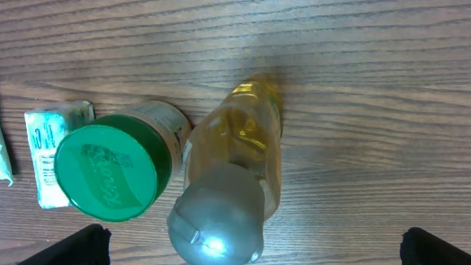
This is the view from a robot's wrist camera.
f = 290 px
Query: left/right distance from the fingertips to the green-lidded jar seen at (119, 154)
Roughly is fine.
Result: 9cm left.
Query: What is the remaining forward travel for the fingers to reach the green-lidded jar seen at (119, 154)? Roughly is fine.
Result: About 8cm.
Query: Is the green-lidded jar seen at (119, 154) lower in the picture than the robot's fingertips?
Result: No.
